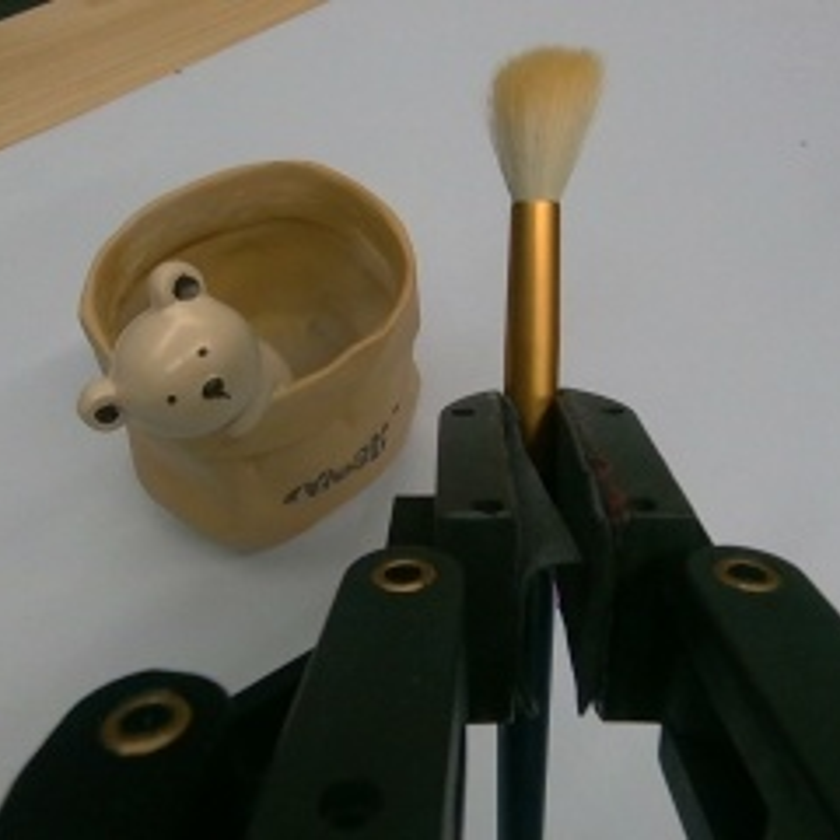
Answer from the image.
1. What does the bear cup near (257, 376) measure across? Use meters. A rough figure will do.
0.10 meters.
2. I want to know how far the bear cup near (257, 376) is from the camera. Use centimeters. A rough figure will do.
15 centimeters.
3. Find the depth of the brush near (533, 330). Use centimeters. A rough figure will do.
11 centimeters.
